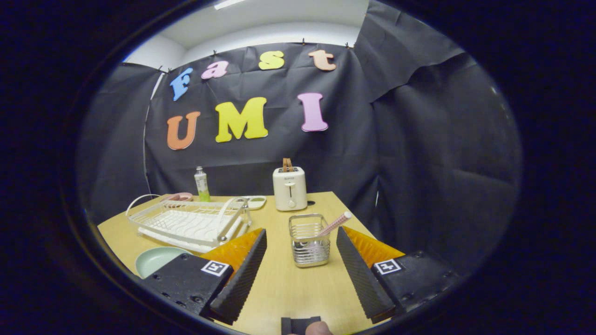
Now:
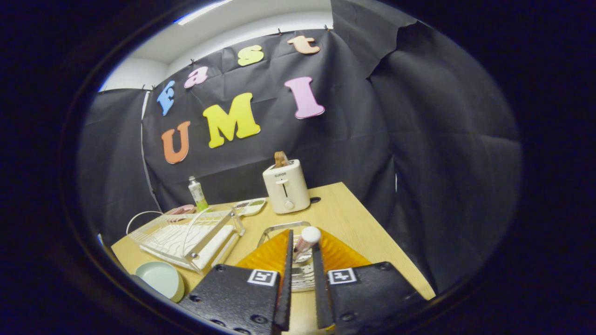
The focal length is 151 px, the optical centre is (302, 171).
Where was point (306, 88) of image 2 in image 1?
[315, 104]
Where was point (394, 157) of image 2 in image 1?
[379, 177]
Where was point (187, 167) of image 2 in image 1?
[189, 155]
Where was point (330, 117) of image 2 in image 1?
[331, 133]
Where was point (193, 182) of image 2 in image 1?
[199, 172]
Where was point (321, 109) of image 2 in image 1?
[325, 125]
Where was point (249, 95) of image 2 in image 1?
[264, 100]
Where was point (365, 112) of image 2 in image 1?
[362, 134]
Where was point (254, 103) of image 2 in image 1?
[267, 108]
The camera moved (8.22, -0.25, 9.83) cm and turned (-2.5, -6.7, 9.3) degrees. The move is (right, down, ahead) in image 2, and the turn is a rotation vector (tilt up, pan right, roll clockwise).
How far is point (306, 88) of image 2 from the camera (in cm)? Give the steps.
Match in image 1: (315, 104)
Lens distortion: too large to triangulate
Depth by eye ≈ 73.6 cm
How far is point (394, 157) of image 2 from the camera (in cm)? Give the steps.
Match in image 1: (379, 177)
Lens distortion: too large to triangulate
Depth by eye ≈ 73.0 cm
